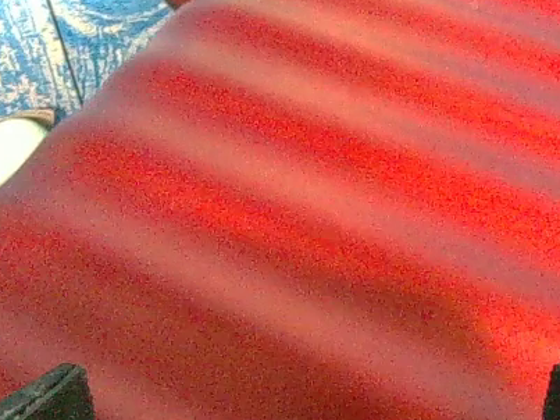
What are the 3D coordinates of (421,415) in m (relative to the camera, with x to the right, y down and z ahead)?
(0.027, 0.039, 0.101)

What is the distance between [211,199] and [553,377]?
0.259 feet

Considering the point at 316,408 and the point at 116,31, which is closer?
the point at 316,408

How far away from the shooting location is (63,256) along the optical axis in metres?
0.12

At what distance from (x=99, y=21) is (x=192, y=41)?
11.51 inches

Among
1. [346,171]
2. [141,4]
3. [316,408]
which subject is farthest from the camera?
[141,4]

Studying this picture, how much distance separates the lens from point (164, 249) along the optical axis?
4.70 inches

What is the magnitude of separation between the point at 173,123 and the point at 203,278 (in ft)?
0.15

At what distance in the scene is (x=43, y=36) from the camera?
1.380 ft

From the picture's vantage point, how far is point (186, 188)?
128mm

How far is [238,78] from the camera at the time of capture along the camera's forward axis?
0.15 meters

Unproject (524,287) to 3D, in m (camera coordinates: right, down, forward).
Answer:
(0.054, 0.017, 0.116)

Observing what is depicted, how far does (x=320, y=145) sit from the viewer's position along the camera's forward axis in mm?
136

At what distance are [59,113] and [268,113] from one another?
390mm

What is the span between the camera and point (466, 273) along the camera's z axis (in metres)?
0.12

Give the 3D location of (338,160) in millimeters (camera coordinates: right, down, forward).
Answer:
(15, -12, 134)

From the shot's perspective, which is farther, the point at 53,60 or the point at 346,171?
the point at 53,60

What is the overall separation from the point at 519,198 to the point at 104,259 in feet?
0.32

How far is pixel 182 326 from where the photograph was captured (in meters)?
0.11

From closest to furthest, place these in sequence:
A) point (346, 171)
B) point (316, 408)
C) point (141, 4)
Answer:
point (316, 408) < point (346, 171) < point (141, 4)

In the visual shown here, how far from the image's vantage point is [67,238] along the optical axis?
12.1 cm

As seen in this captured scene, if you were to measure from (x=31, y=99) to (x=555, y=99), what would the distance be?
432 mm

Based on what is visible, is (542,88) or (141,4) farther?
(141,4)
